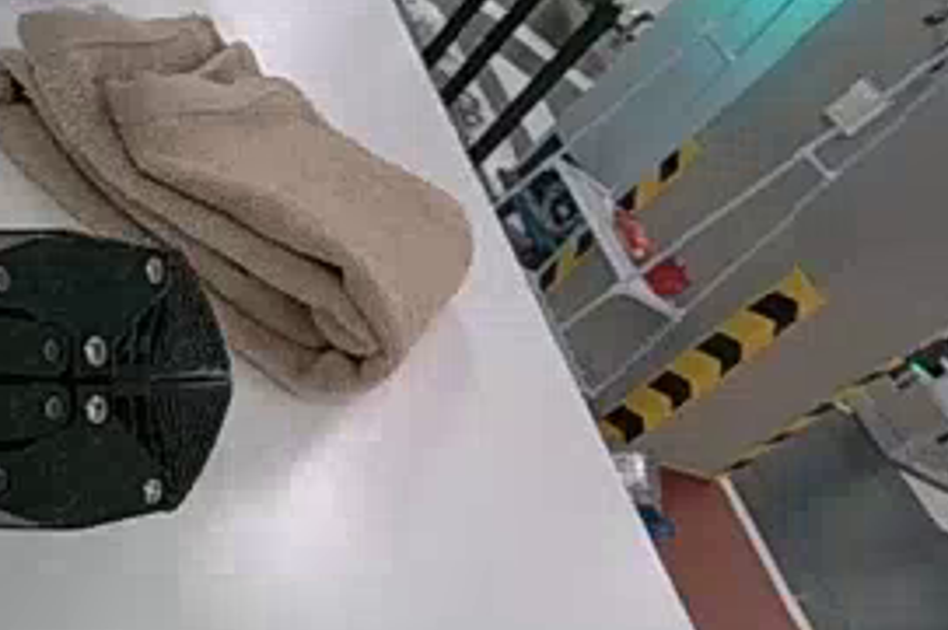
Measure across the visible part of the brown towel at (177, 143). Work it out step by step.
Actual span ≈ 20.7 cm
Edges: (22, 23), (417, 330)
Span in pixels = √((417 - 22)² + (330 - 23)²) = 500 px
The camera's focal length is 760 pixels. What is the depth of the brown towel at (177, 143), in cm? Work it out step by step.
Depth = focal length × actual span / span in pixels = 760 × 20.7 / 500 = 31.5 cm
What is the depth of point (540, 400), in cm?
48.6
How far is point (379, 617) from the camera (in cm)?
29.3
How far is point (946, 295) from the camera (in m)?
2.31
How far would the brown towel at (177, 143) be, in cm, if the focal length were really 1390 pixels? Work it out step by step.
Depth = focal length × actual span / span in pixels = 1390 × 20.7 / 500 = 57.5 cm
